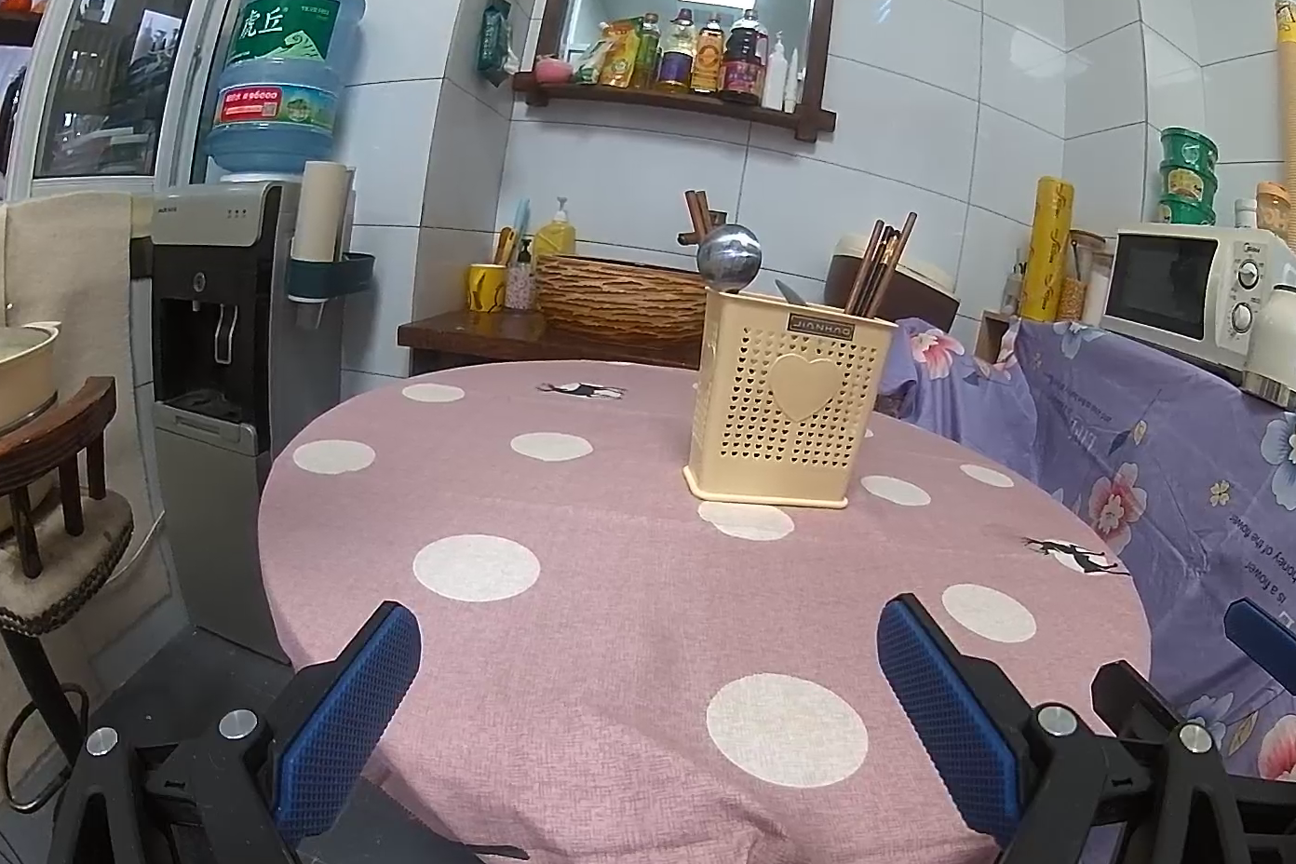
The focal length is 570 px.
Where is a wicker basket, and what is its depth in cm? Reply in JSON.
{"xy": [613, 300], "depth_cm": 95.4}
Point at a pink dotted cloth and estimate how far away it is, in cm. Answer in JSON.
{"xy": [649, 695], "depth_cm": 22.6}
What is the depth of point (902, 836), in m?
0.159
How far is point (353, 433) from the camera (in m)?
0.456
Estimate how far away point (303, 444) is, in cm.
41.5
